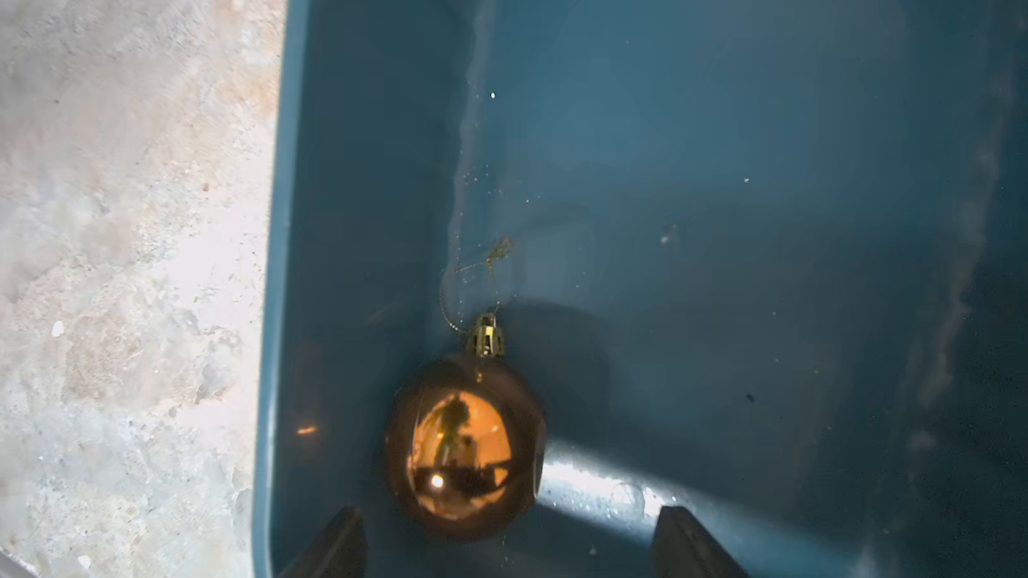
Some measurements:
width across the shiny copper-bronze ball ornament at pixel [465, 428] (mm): 47
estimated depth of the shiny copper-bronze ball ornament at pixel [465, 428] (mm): 119
